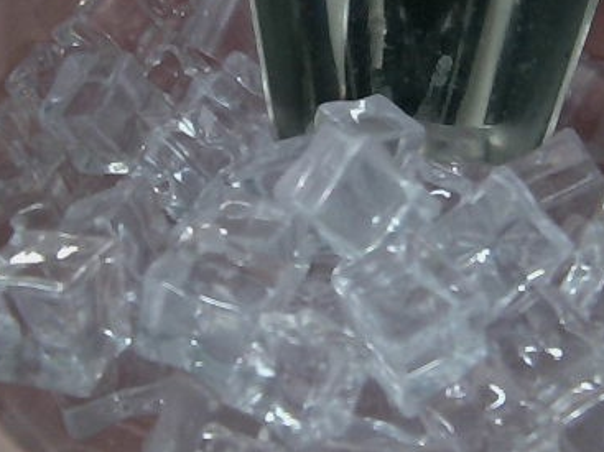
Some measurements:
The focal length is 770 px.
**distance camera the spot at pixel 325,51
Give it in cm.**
19.2 centimeters.

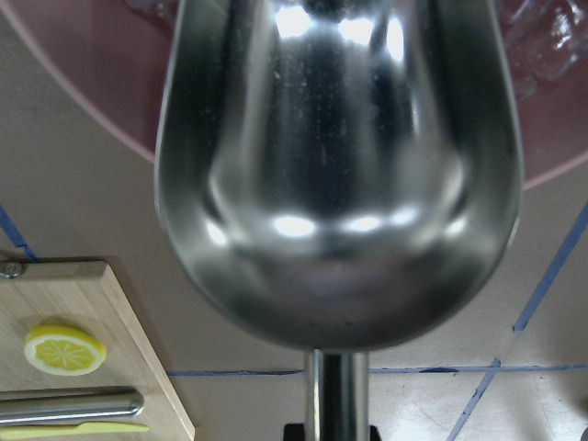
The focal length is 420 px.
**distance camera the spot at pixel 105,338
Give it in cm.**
36.2 centimeters.

